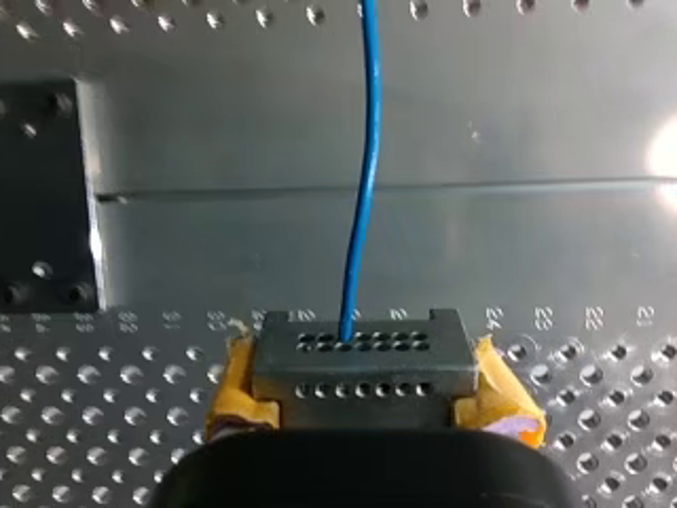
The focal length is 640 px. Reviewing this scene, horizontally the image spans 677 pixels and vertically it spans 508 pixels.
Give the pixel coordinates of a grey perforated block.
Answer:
(367,352)

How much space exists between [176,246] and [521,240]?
0.478 ft

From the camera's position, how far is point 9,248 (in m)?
0.281

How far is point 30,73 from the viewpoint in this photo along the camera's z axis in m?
0.271

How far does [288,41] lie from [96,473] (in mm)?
214

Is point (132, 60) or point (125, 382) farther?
point (125, 382)

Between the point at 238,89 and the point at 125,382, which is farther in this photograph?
the point at 125,382

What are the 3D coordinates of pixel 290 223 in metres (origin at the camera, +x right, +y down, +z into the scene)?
(-0.020, -0.013, 0.269)

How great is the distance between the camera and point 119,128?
10.66 inches

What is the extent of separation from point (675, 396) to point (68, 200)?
0.879 feet

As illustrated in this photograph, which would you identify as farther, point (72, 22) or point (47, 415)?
point (47, 415)

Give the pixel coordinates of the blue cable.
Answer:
(371, 159)

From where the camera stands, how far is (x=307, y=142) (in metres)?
0.262

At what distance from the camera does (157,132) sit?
269 mm

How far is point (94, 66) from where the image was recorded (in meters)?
0.267

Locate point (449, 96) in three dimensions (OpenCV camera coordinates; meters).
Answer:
(0.044, -0.062, 0.253)

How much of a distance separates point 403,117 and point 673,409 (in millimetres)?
166

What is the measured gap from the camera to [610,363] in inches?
10.34

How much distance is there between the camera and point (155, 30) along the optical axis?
0.262 meters
